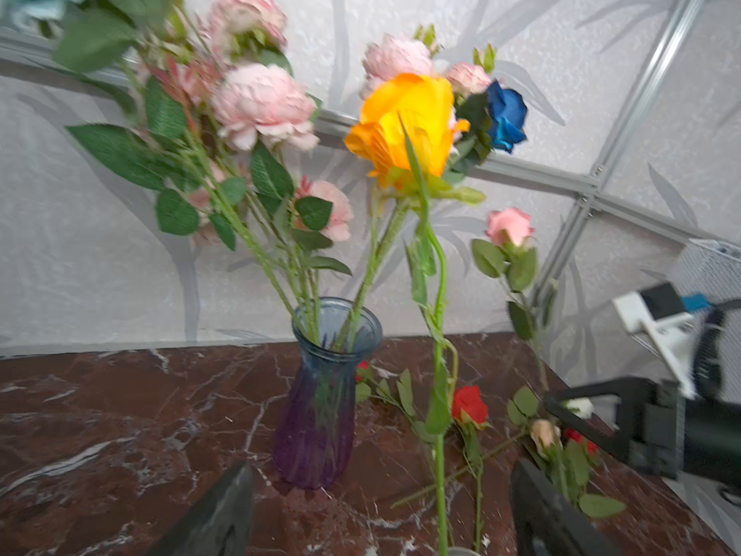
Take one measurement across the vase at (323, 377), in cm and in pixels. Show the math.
Actual span ≈ 22.8 cm
Endpoints: (295, 485), (345, 299)
Span in pixels = √((345 − 295)² + (485 − 299)²) = 193 px
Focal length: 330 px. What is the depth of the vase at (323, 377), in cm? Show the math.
Distance = focal length × actual span / span in pixels = 330 × 22.8 / 193 = 39.0 cm
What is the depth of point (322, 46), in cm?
47.6
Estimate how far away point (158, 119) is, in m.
0.206
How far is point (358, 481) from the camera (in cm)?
46.2
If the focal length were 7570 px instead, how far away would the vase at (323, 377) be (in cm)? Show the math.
Distance = focal length × actual span / span in pixels = 7570 × 22.8 / 193 = 894.3 cm
